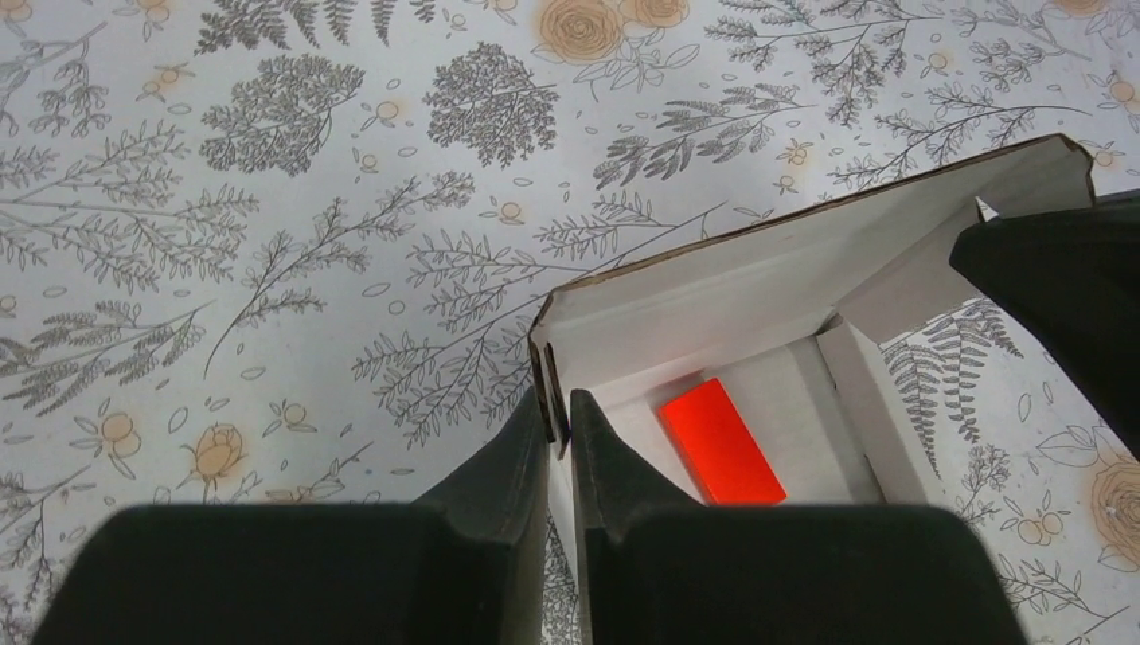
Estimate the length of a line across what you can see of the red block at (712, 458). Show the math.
Actual size ≈ 2.7 cm
Endpoints: (690, 472), (752, 435)
Size in pixels = √((752 - 690)² + (472 - 435)²) = 72 px
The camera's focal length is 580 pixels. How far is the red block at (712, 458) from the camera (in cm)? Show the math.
Distance = focal length × actual size / size in pixels = 580 × 2.7 / 72 = 21.8 cm
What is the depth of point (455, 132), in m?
0.253
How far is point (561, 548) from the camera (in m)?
0.212
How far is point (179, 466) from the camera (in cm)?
21.0
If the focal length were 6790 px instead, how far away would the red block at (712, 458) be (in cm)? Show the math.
Distance = focal length × actual size / size in pixels = 6790 × 2.7 / 72 = 254.6 cm
